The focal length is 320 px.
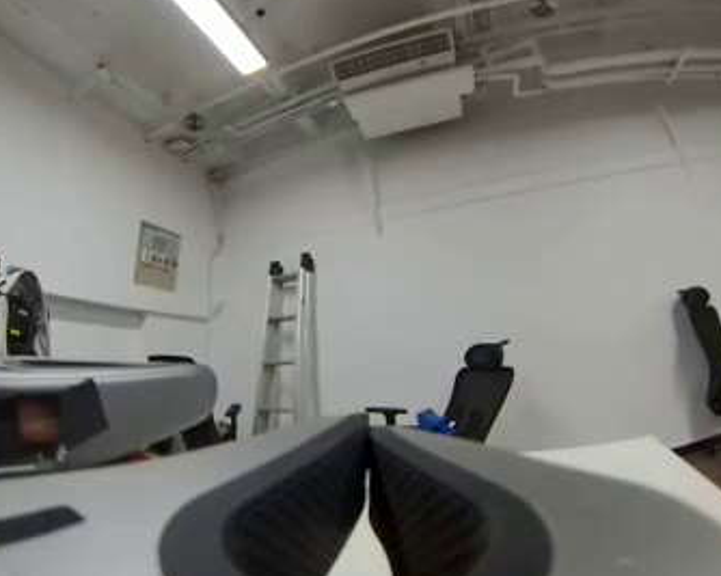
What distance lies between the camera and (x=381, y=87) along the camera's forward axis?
2167 mm

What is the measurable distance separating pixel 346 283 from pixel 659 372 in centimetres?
254.5

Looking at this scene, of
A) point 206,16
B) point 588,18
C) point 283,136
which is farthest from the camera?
point 283,136

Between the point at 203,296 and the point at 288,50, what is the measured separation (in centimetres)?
248.4

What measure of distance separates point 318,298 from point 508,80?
8.828ft

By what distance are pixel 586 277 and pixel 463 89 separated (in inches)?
67.73

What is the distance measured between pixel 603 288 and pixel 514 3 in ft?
7.87

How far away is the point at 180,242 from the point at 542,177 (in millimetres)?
3365

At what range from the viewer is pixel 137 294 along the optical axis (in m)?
2.45

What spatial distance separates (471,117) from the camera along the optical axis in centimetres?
265.6

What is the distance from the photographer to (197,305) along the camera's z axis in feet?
10.08

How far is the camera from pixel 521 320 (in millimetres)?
2250

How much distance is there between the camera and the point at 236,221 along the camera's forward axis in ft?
11.04

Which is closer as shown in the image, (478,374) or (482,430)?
(482,430)

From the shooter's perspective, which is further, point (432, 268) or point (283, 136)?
point (283, 136)

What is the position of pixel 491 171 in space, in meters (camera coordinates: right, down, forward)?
(1.110, -0.977, 2.514)

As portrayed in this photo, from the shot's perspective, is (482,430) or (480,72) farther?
(480,72)

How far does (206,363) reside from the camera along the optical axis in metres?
3.08

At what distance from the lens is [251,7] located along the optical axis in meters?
1.89

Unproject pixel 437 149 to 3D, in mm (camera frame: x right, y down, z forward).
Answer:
(696, -1248, 2725)

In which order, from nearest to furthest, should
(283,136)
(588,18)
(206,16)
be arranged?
(206,16) → (588,18) → (283,136)

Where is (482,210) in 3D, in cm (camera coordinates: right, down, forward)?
(99.8, -62.5, 249.1)

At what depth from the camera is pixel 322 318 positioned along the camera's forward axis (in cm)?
281.5
